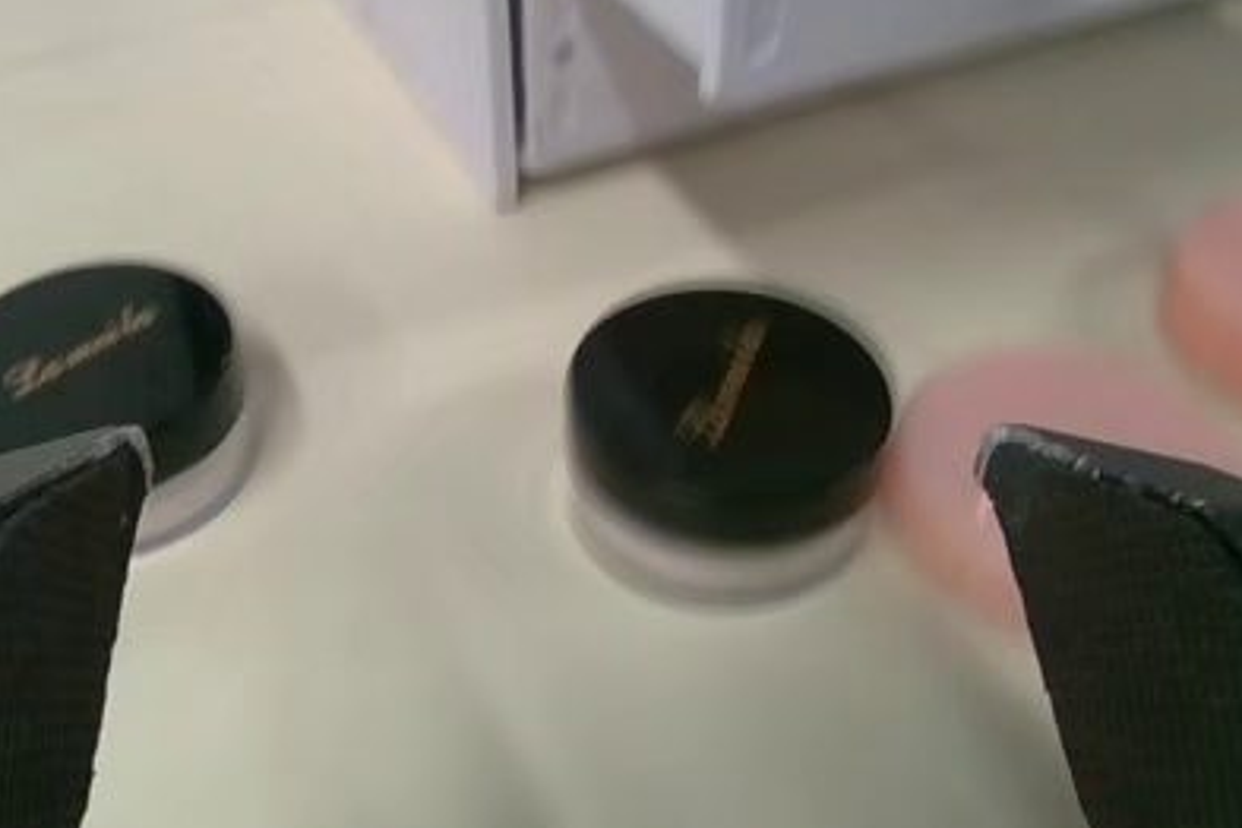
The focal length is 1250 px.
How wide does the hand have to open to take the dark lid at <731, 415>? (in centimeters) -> 5.1
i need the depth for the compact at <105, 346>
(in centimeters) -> 22.0
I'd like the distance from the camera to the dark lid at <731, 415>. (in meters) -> 0.195
